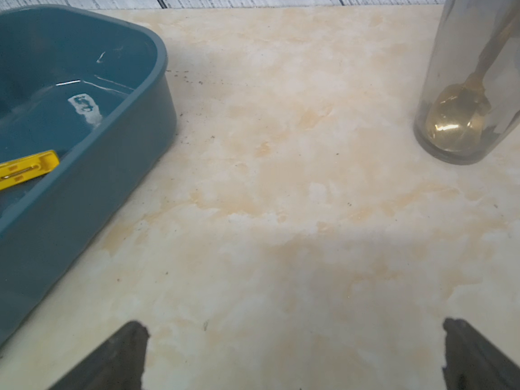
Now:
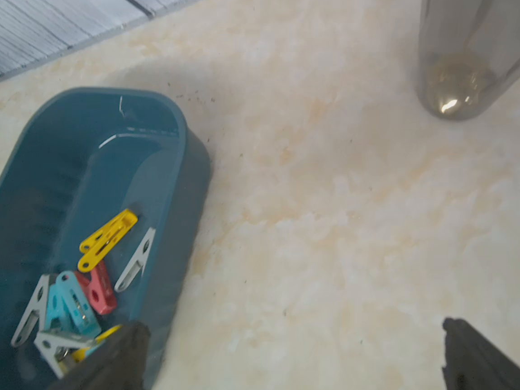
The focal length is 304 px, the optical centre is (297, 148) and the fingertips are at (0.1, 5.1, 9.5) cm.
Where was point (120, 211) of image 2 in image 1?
[42, 151]
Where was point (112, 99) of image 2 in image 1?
[94, 31]
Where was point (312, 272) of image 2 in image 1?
[257, 281]
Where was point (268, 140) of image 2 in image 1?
[247, 131]
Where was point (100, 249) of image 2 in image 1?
out of view
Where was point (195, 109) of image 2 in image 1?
[179, 85]
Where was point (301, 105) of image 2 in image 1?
[292, 109]
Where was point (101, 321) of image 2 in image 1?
out of view
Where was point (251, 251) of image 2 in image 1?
[188, 238]
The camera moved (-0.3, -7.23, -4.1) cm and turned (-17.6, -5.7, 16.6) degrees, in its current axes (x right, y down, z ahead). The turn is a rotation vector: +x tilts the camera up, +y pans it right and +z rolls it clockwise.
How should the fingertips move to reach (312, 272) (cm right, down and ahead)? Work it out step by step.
In image 1: (257, 281)
Lens distortion: small
With the camera's turn undone = (257, 281) rotated by (17.6, 5.7, -16.6) degrees = (313, 182)
Disparity in y = 182 - 272 = -90 px
Pixels from centre = 182 - 148 = 34 px
Depth = (focal length * move down - pixels from centre * move ahead) / disparity = (304 * (-7.23) - 34 * (-4.1)) / (-90) = (-2197.92 - (-139.4)) / (-90) = -2058.52 / (-90) = 22.9 cm
Right of the camera: about 1.1 cm
Down from the camera: about 8.7 cm
From the fingertips = (right, down, depth) - fingertips = (1.1, 8.7, 22.9) - (0.1, 5.1, 9.5) = (1.0, 3.6, 13.4) cm
Would closing now pinch that exact spot? no
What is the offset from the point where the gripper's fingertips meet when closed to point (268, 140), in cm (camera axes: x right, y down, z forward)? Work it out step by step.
In image 1: (247, 131)
Lens distortion: small
With the camera's turn undone = (247, 131) rotated by (17.6, 5.7, -16.6) degrees = (259, 47)
Disparity in y = 47 - 140 = -93 px
Pixels from centre = 47 - 148 = -101 px
Depth = (focal length * move down - pixels from centre * move ahead) / disparity = (304 * (-7.23) - (-101) * (-4.1)) / (-93) = (-2197.92 - 414.1) / (-93) = -2612.02 / (-93) = 28.1 cm
Right of the camera = (x - centre x) * depth / focal length = (268 - 297) * 28.1 / 304 = -2.7 cm
Down from the camera = (y - centre y) * depth / focal length = (140 - 148) * 28.1 / 304 = -0.7 cm
From the fingertips = (right, down, depth) - fingertips = (-2.7, -0.7, 28.1) - (0.1, 5.1, 9.5) = (-2.8, -5.8, 18.6) cm
Would closing now pinch that exact spot? no
